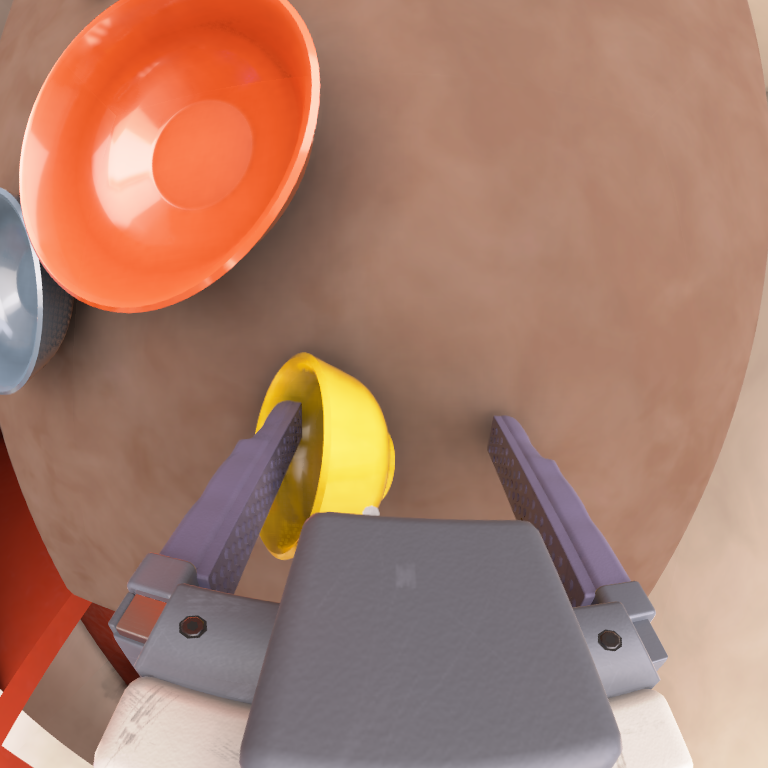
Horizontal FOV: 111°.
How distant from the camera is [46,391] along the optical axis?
0.584 ft

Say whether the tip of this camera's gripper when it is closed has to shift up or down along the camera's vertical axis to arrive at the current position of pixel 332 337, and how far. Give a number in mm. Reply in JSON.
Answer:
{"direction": "up", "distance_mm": 38}

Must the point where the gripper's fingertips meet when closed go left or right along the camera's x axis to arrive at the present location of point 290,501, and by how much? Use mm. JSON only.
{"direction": "left", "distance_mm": 46}

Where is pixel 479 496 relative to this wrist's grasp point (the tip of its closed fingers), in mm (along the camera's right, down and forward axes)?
(42, 38, 22)

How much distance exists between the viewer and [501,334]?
162mm

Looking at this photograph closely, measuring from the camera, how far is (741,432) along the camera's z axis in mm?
879

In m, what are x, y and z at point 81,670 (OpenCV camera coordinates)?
(-1.194, 1.131, 0.941)

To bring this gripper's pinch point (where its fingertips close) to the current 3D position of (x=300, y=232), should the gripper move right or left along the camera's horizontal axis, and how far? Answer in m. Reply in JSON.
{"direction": "left", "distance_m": 0.039}

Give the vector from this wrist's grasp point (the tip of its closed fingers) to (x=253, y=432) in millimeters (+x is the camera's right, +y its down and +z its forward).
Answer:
(-67, 5, 13)

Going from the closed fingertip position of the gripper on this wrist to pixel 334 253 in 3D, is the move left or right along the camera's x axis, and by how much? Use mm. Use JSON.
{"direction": "left", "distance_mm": 25}

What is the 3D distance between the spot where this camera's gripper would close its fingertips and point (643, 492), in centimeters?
15.2

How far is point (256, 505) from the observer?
106mm

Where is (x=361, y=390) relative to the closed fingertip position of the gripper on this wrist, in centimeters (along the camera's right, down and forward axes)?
(-1.3, -1.6, -3.4)

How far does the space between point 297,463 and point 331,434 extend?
0.07 metres

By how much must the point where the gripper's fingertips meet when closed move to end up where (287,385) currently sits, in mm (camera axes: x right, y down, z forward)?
(-46, -18, -6)

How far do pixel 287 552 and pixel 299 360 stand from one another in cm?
6.7

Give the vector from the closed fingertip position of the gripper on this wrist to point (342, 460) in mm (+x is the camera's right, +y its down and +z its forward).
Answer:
(-17, 4, -55)

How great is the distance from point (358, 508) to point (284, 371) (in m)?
0.07

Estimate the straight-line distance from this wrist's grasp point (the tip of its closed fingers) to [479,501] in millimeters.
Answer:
63

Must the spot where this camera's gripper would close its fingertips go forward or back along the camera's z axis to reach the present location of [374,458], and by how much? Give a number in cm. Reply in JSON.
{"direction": "back", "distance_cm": 4.6}
